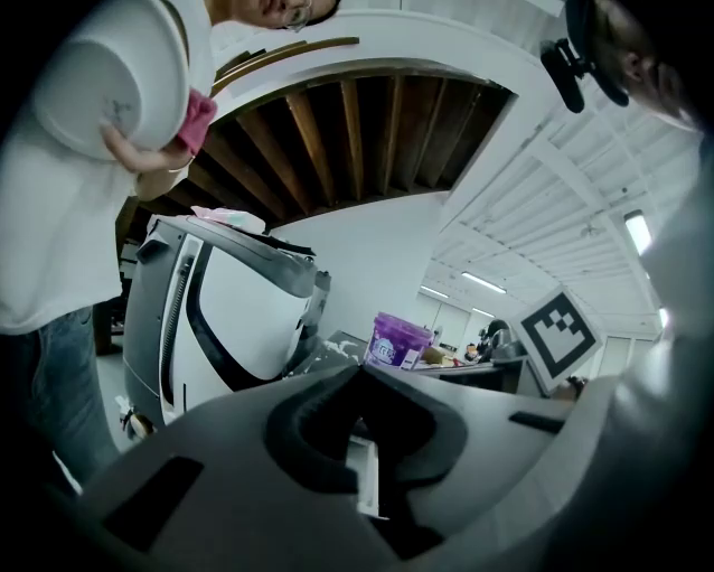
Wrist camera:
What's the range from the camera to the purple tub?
0.39 m.

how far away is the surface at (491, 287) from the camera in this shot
3.47 m.

